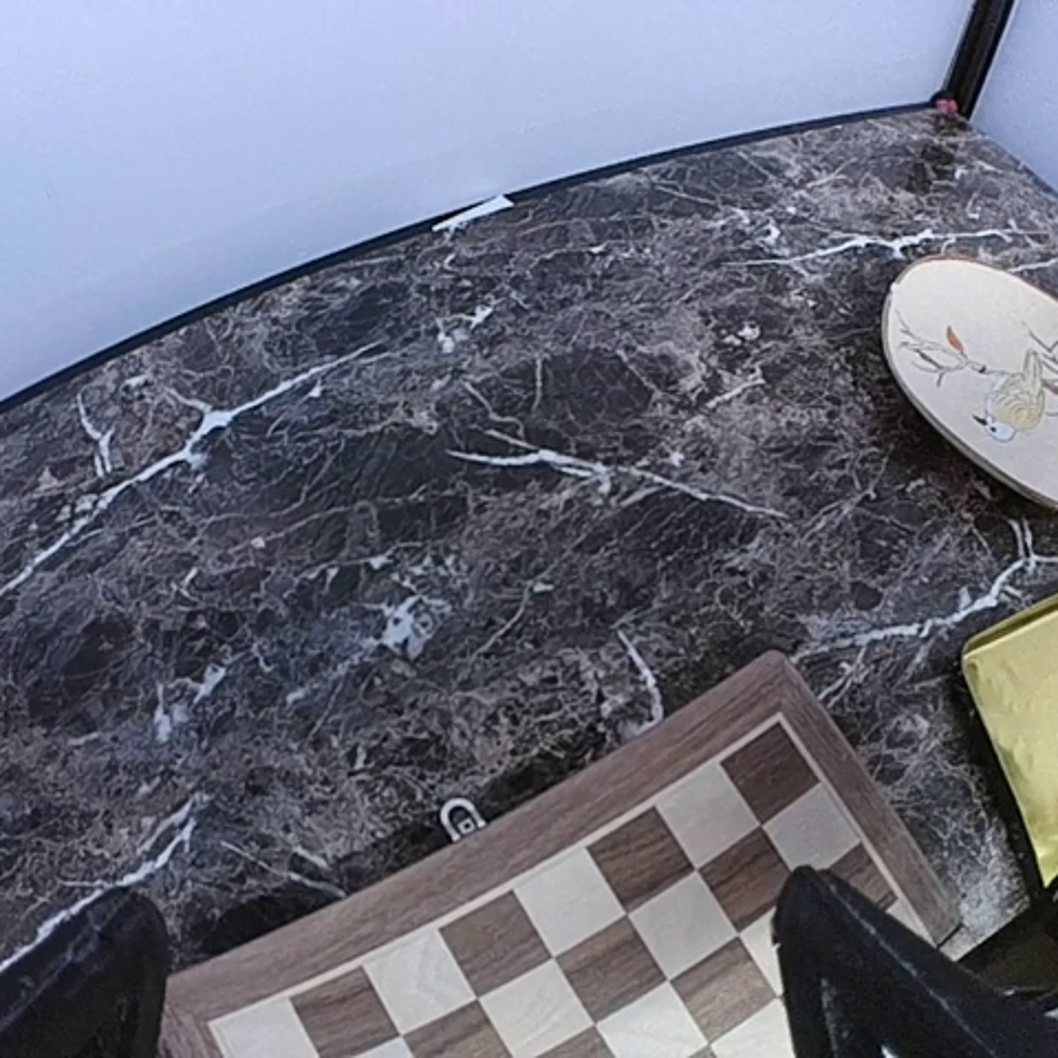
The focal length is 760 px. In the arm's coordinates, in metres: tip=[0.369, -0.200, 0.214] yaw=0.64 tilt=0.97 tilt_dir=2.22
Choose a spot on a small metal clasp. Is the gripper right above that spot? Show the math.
Small metal clasp: at (461, 816)
Spot straight below the gripper: (483, 945)
Error right in the picture ≈ -0.008 m
Error up in the picture ≈ 0.053 m
Picture right, in the arm's axes = (cos(yaw), sin(yaw)) = (cos(0.64), sin(0.64)) = (0.802, 0.597)
Picture up, in the arm's axes = (-sin(yaw), cos(yaw)) = (-0.597, 0.802)
Move = error right × picture right + error up × picture up = -0.008 × (0.802, 0.597) + 0.053 × (-0.597, 0.802) = (-0.038, 0.038) m
Goal = tip + move = (0.369, -0.200) + (-0.038, 0.038) = (0.331, -0.162) m
Length of the move = √((-0.038)² + 0.038²) = 0.054 m
Lined up (within 0.02 m)? 0.054 ≥ 0.02, so no
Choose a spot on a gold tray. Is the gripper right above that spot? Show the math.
Gold tray: at (1054, 673)
Spot straight below the gripper: (483, 945)
Error right in the picture ≈ 0.291 m
Error up in the picture ≈ 0.088 m
Picture right, in the arm's axes = (cos(yaw), sin(yaw)) = (cos(0.64), sin(0.64)) = (0.802, 0.597)
Picture up, in the arm's axes = (-sin(yaw), cos(yaw)) = (-0.597, 0.802)
Move = error right × picture right + error up × picture up = 0.291 × (0.802, 0.597) + 0.088 × (-0.597, 0.802) = (0.181, 0.244) m
Goal = tip + move = (0.369, -0.200) + (0.181, 0.244) = (0.550, 0.044) m
Length of the move = √(0.181² + 0.244²) = 0.304 m
Lined up (within 0.02 m)? 0.304 ≥ 0.02, so no
